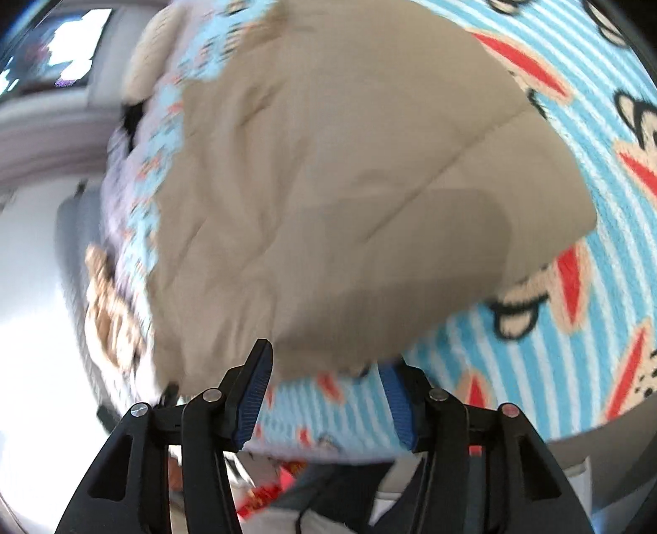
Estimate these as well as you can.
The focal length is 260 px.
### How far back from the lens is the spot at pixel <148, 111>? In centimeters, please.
Approximately 60.3 centimeters

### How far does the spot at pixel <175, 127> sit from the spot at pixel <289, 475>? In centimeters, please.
Approximately 145.4 centimeters

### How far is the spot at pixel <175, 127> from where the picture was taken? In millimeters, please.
Approximately 414 millimeters

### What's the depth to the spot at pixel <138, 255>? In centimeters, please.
Approximately 70.3 centimeters

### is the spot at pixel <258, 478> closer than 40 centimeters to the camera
No

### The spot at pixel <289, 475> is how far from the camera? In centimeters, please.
Approximately 96.1 centimeters

